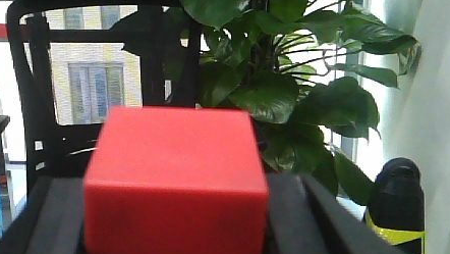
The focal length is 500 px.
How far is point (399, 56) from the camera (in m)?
1.490
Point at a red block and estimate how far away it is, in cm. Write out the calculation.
Position in the image: (175, 188)
Endpoints: (85, 215), (265, 220)
Apparent size = √((265 − 85)² + (220 − 215)²) = 180 px
Physical size ≈ 3.0 cm
Depth = focal length × physical size / apparent size = 500 × 3.0 / 180 = 8.3 cm
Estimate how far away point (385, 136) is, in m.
1.675
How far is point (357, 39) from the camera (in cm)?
146.0
